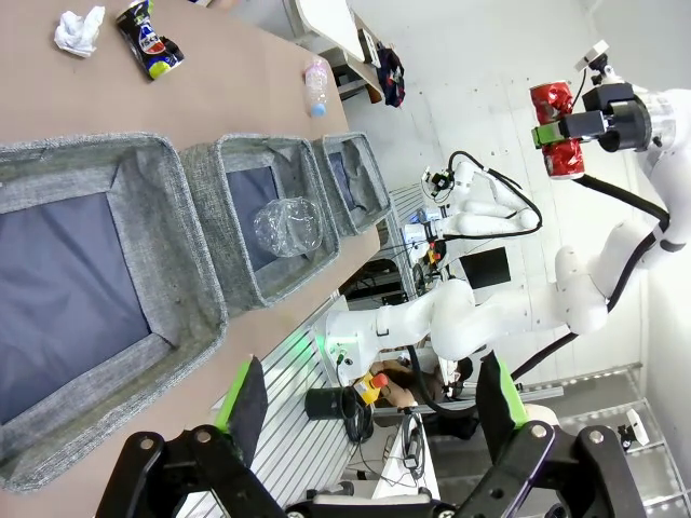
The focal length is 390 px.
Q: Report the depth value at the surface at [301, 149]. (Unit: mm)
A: 669
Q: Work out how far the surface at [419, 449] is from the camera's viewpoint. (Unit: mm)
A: 1199
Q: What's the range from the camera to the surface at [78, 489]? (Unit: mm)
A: 255
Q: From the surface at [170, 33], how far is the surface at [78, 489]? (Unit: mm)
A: 596
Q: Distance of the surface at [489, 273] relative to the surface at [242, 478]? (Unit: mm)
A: 3093
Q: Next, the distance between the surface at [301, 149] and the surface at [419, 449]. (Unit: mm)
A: 1028
